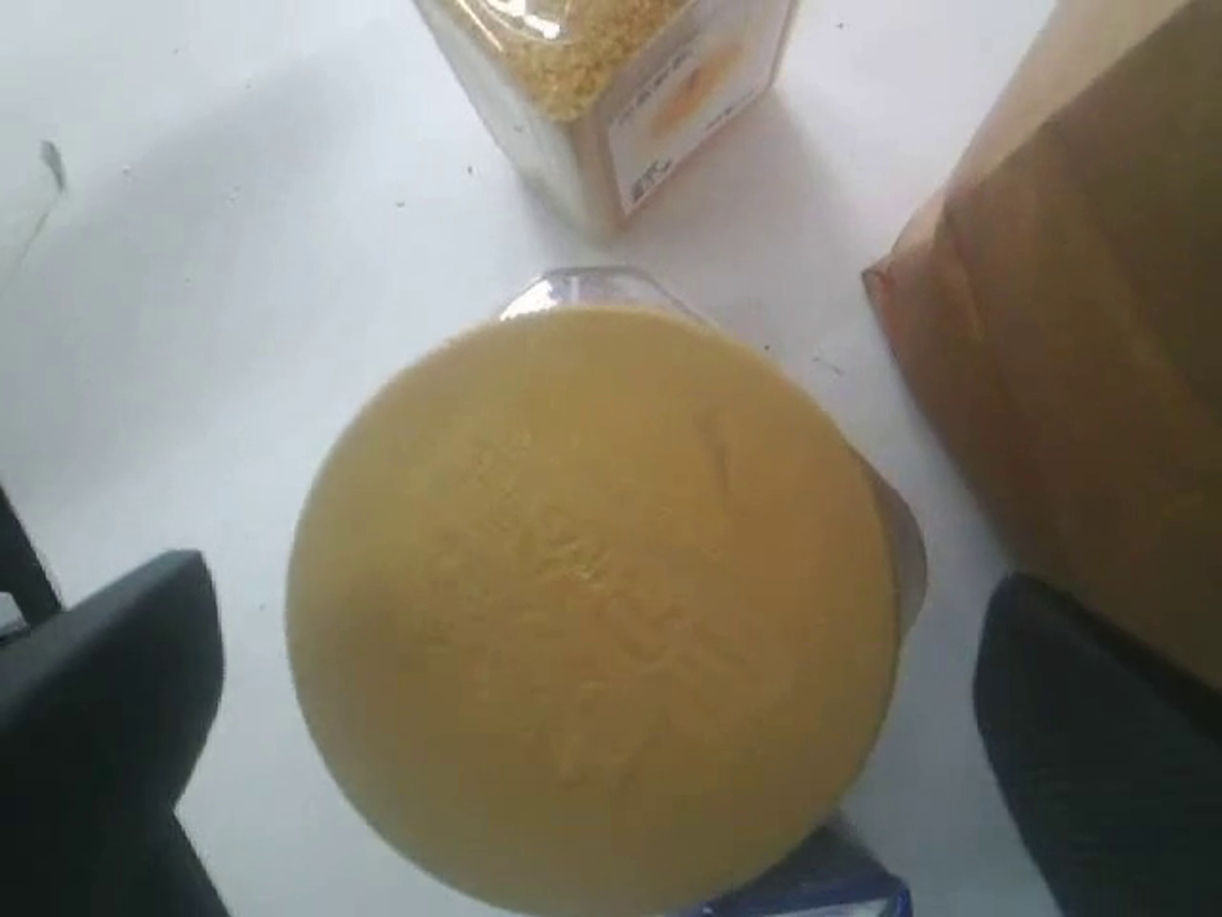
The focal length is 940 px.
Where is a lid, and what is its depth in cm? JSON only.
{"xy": [594, 595], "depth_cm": 13.2}
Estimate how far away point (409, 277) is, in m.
0.305
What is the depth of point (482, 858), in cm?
13.3
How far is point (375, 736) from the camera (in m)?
0.135
